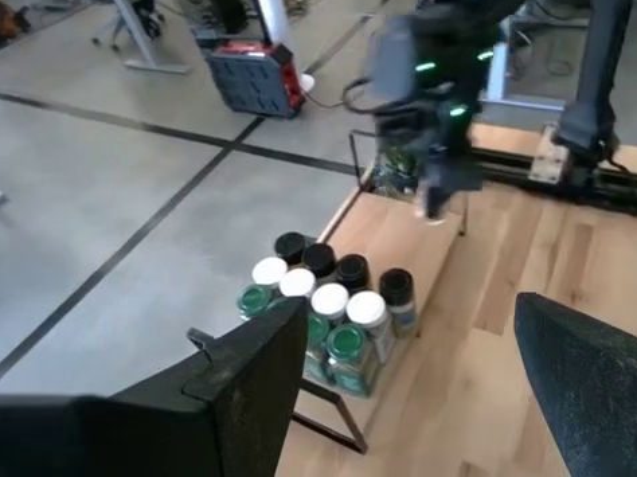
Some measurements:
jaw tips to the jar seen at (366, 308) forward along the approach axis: 35.9 cm
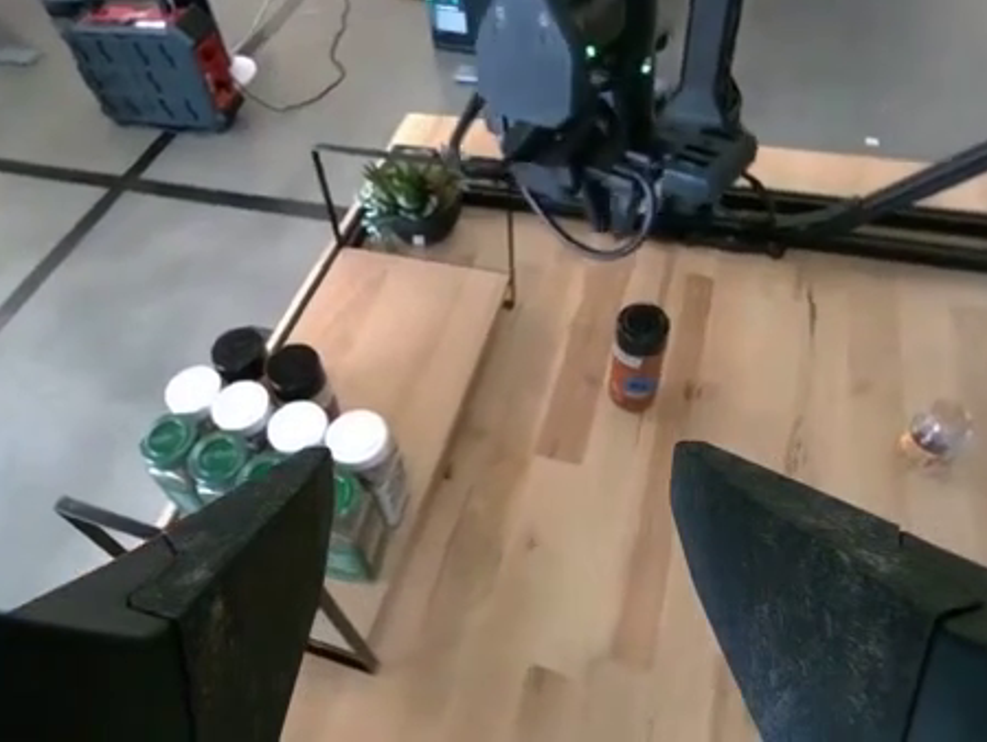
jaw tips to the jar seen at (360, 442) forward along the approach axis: 36.0 cm
